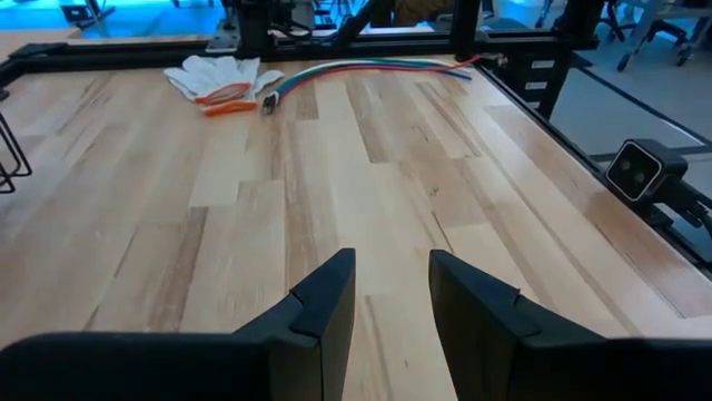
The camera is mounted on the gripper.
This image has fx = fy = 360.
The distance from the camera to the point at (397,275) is 271 mm.
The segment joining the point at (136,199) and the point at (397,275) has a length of 252 mm.
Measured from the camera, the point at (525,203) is 337 mm away.
